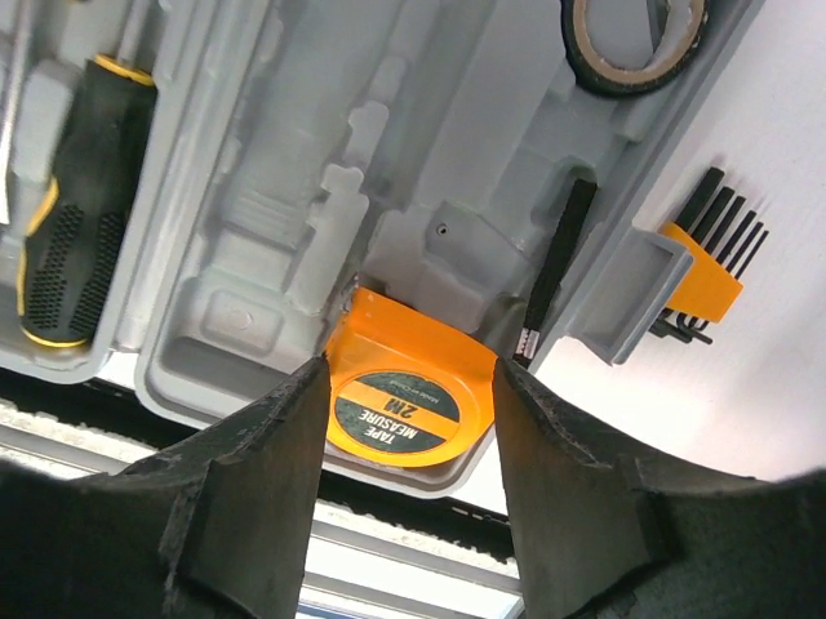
### Which direction in the image, down or up, should the grey hinged plastic tool case located at x=396, y=142 be moved toward the tape measure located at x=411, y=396?
down

### Robot gripper fingers open to 8cm: is the tape measure too wide to fit between them? Reply YES or NO.
NO

